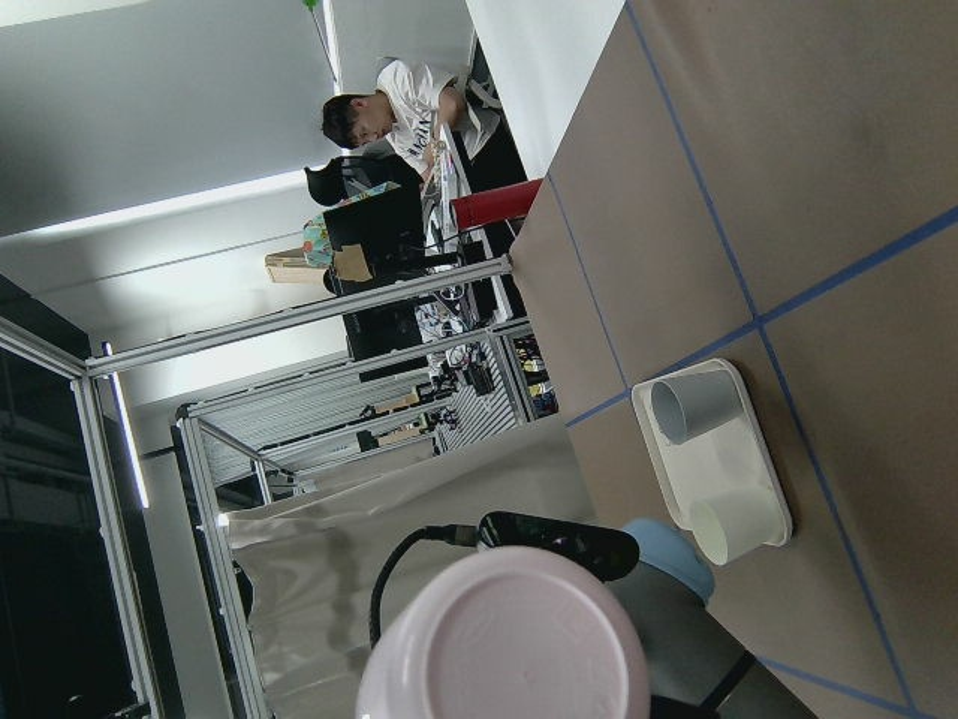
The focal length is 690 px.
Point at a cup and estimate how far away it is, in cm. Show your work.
Pixel: (693, 405)
Edge pixels: (656, 416), (737, 389)
Apparent span = √((737 − 656)² + (416 − 389)²) = 85 px
Actual span ≈ 9.5 cm
Distance = focal length × actual span / apparent span = 690 × 9.5 / 85 = 77.1 cm
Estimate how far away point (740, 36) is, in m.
0.63
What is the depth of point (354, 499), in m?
1.96
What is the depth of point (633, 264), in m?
0.97
